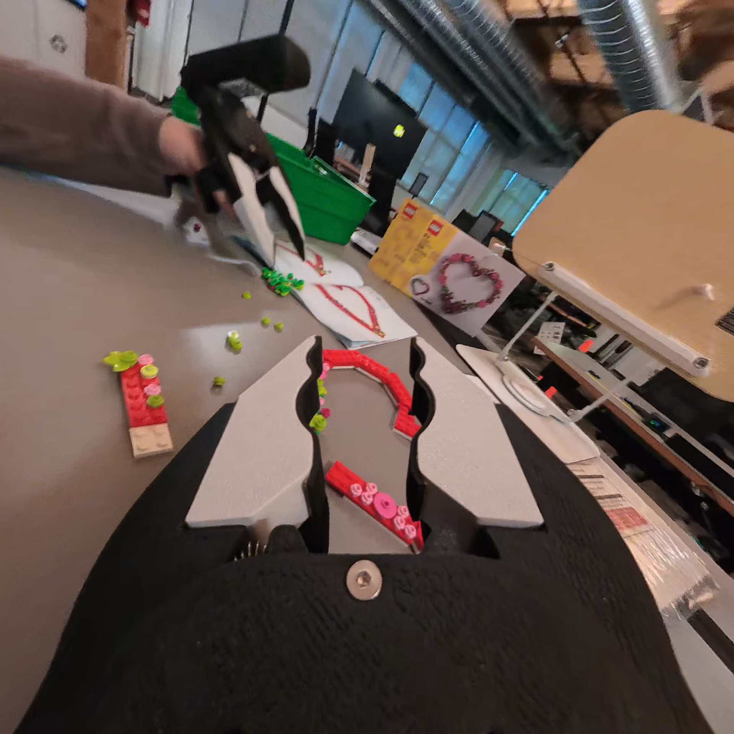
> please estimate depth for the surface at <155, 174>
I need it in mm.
308 millimetres from the camera.
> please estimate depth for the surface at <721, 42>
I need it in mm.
3091 millimetres from the camera.
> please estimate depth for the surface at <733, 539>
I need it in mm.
1087 millimetres from the camera.
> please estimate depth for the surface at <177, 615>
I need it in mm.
46 millimetres from the camera.
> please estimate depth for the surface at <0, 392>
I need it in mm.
143 millimetres from the camera.
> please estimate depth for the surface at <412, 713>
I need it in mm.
38 millimetres from the camera.
